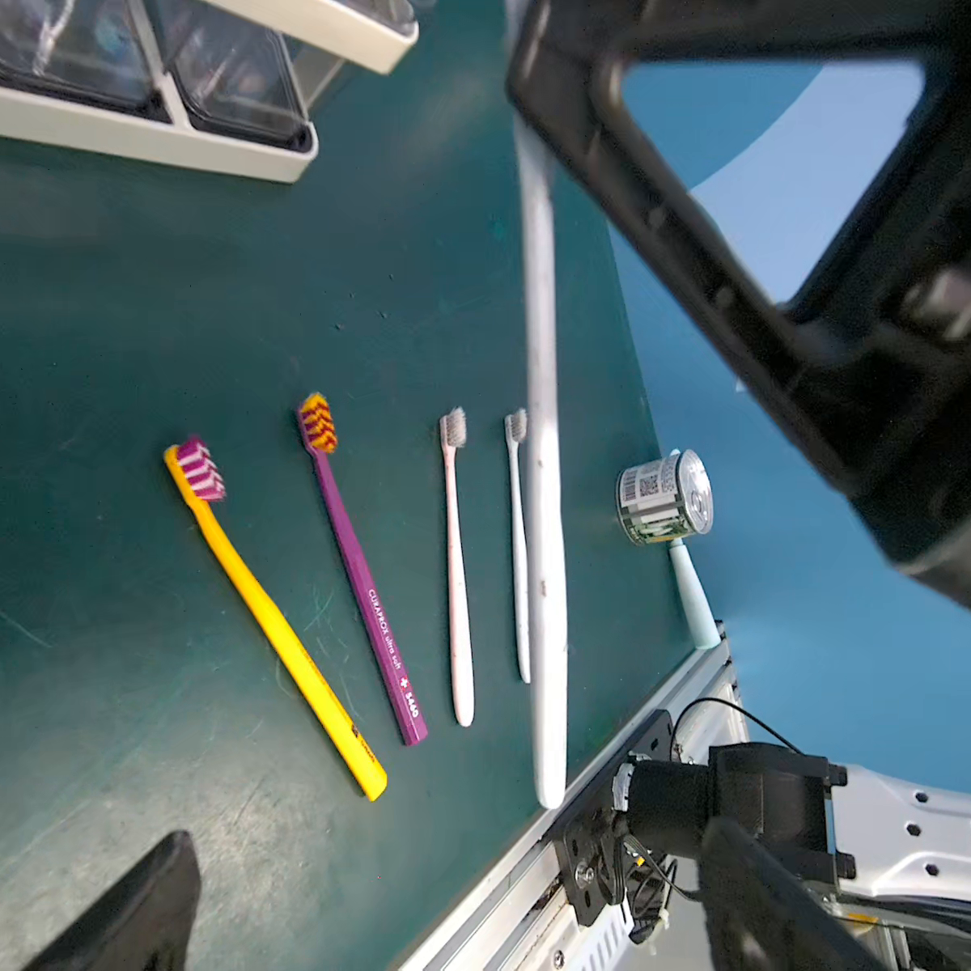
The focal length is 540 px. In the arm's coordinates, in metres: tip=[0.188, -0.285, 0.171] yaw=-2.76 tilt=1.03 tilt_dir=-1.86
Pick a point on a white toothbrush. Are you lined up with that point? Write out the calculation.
White toothbrush: pixel (451, 426)
Spot straight below the gripper: (138, 759)
Error right in the picture ≈ 0.153 m
Error up in the picture ≈ 0.171 m
Picture right, in the arm's axes = (cos(yaw), sin(yaw)) = (cos(-2.76), sin(-2.76)) = (-0.928, -0.372)
Picture up, in the arm's axes = (-sin(yaw), cos(yaw)) = (0.372, -0.928)
Move = error right · picture right + error up · picture up = 0.153 · (-0.928, -0.372) + 0.171 · (0.372, -0.928) = (-0.078, -0.216) m
Goal = tip + move = (0.188, -0.285) + (-0.078, -0.216) = (0.110, -0.501) m
Distance to move = √((-0.078)² + (-0.216)²) = 0.230 m
Lined up (within 0.02 m)? 0.230 ≥ 0.02, so no
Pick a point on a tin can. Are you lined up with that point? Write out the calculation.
Tin can: pixel (666, 490)
Spot straight below the gripper: (138, 759)
Error right in the picture ≈ 0.387 m
Error up in the picture ≈ 0.179 m
Picture right, in the arm's axes = (cos(yaw), sin(yaw)) = (cos(-2.76), sin(-2.76)) = (-0.928, -0.372)
Picture up, in the arm's axes = (-sin(yaw), cos(yaw)) = (0.372, -0.928)
Move = error right · picture right + error up · picture up = 0.387 · (-0.928, -0.372) + 0.179 · (0.372, -0.928) = (-0.293, -0.310) m
Goal = tip + move = (0.188, -0.285) + (-0.293, -0.310) = (-0.105, -0.595) m
Distance to move = √((-0.293)² + (-0.310)²) = 0.427 m
Lined up (within 0.02 m)? 0.427 ≥ 0.02, so no
